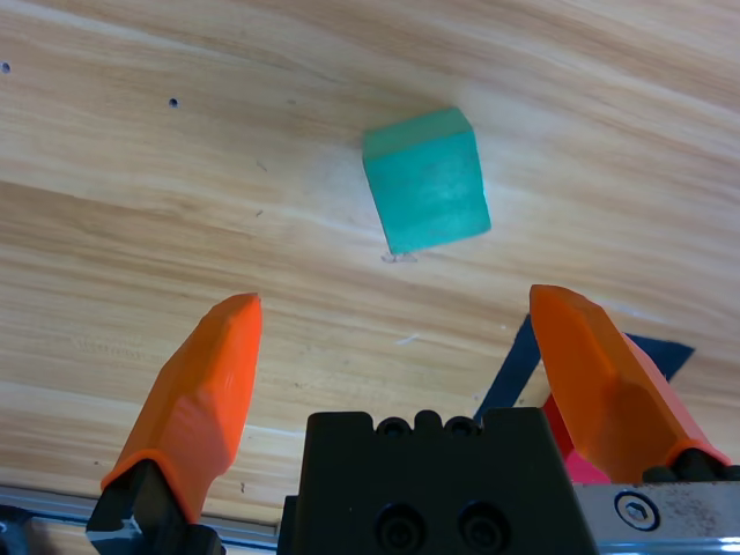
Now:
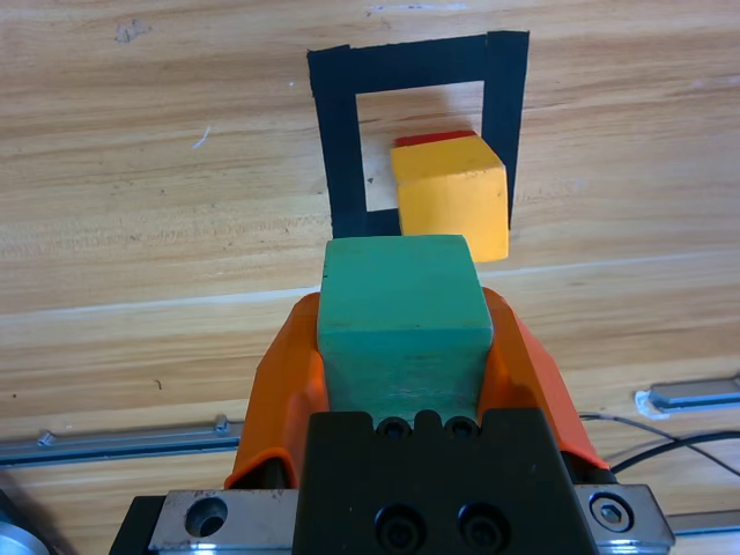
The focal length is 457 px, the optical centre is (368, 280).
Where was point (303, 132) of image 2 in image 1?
[490, 358]
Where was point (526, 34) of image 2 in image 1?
[693, 349]
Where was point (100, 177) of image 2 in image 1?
[298, 338]
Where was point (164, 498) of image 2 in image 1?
on the gripper
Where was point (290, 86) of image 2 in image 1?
[502, 328]
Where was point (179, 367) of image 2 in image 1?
[270, 479]
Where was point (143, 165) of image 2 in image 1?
[343, 342]
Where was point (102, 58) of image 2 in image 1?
[361, 266]
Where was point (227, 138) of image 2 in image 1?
[427, 345]
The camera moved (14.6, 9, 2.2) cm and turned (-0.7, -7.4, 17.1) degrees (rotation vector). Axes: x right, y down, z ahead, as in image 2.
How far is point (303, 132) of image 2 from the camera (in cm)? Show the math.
In image 1: (490, 358)
Lens distortion: small
With the camera's turn undone = (490, 358) rotated by (0.7, 7.4, -17.1) degrees = (573, 306)
Shift in x = 573 - 303 = 270 px
Pixels from centre = 573 - 368 = 205 px
Depth = (focal length * move right - pixels from centre * move ahead) / shift = (457 * 14.6 - 205 * 2.2) / 270 = (6672.2 - 451) / 270 = 6221.2 / 270 = 23.0 cm
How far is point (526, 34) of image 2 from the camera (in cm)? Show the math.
In image 1: (693, 349)
Lens distortion: small
With the camera's turn undone = (693, 349) rotated by (0.7, 7.4, -17.1) degrees = (797, 232)
Shift in x = 797 - 526 = 271 px
Pixels from centre = 797 - 368 = 429 px
Depth = (focal length * move right - pixels from centre * move ahead) / shift = (457 * 14.6 - 429 * 2.2) / 271 = (6672.2 - 943.8) / 271 = 5728.4 / 271 = 21.1 cm
